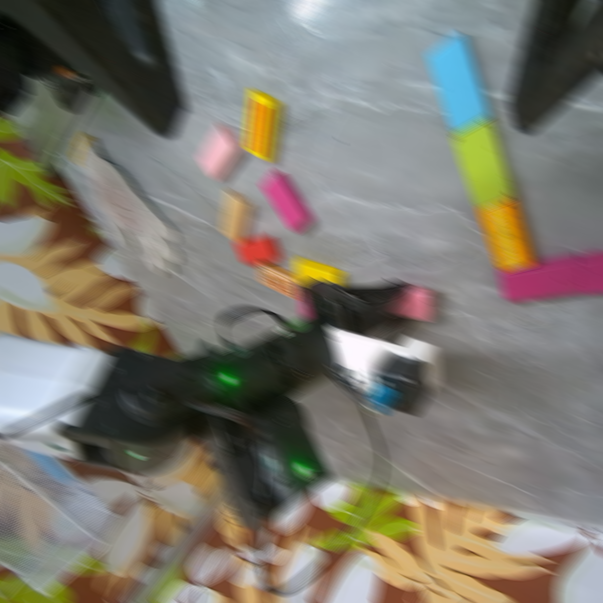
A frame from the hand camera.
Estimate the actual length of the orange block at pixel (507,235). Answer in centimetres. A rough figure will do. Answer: approximately 6 centimeters
